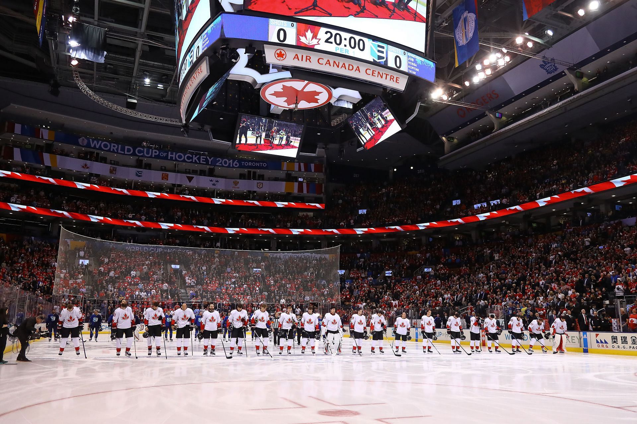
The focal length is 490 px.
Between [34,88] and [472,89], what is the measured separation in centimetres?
3287

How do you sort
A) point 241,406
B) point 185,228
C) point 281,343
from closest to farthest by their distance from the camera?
1. point 241,406
2. point 281,343
3. point 185,228

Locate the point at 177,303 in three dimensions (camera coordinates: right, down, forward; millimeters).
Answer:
(-6931, 4512, 24094)

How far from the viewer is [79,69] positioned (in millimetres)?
32656

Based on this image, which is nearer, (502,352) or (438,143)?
(502,352)

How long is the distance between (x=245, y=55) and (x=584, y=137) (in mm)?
30555

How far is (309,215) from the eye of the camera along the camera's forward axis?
5269 cm

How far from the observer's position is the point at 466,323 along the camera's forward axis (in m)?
27.9

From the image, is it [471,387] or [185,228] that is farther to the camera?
[185,228]

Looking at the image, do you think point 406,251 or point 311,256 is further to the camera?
point 406,251

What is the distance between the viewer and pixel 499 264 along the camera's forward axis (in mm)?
34844

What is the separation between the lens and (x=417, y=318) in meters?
31.8

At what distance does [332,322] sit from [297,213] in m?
33.8

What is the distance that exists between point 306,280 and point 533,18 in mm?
16758

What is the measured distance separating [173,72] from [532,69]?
23377mm

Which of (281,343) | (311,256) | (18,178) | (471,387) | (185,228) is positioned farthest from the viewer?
(185,228)

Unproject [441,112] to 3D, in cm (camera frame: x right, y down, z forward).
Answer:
(985, -797, 3944)

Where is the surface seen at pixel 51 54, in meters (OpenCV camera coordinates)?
(-16.69, -9.86, 30.64)

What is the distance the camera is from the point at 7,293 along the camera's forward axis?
16281mm

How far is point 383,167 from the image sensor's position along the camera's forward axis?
53500 millimetres

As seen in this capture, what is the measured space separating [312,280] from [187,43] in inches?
585

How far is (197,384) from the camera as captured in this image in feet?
31.8

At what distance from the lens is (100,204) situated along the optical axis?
4441 centimetres
